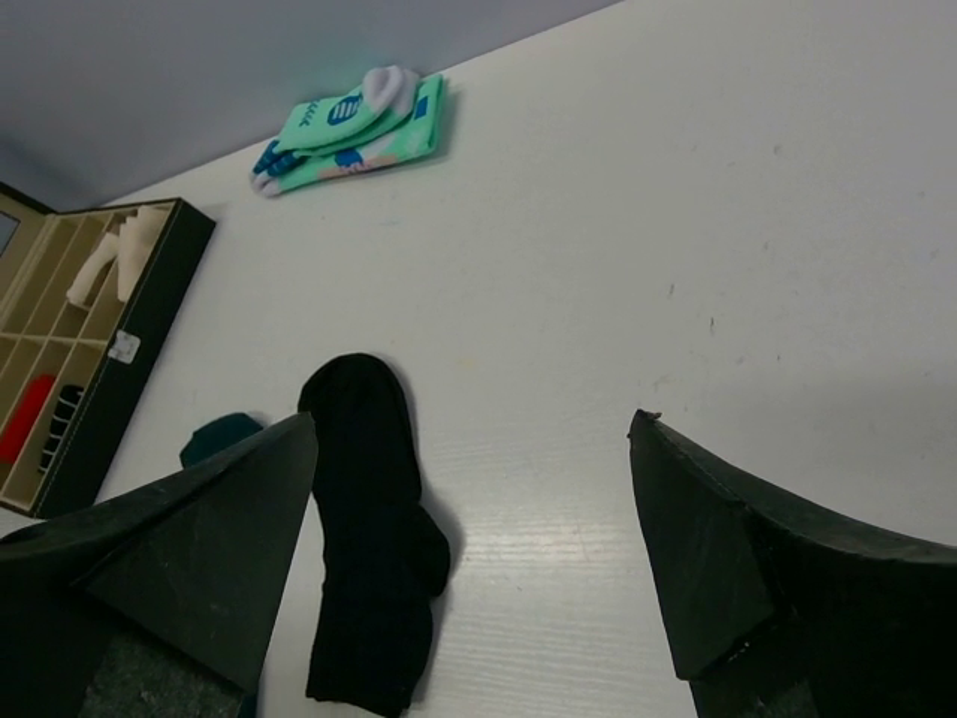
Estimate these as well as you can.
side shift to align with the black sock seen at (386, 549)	Left by 63 mm
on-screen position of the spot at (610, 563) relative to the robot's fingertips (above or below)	Below
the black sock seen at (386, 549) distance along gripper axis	67 mm
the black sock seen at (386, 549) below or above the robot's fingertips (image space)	Below
